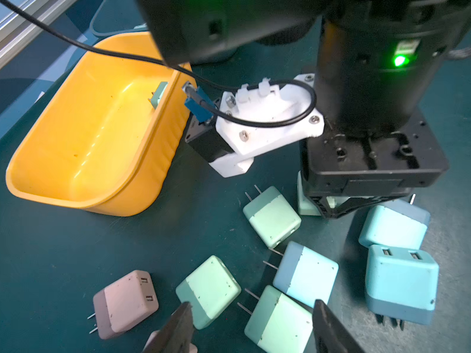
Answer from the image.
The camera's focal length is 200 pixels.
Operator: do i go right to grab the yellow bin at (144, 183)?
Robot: no
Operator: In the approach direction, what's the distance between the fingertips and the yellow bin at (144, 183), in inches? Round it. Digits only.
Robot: 5
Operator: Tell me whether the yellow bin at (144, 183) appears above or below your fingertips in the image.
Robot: above
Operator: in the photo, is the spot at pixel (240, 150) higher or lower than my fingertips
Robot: higher
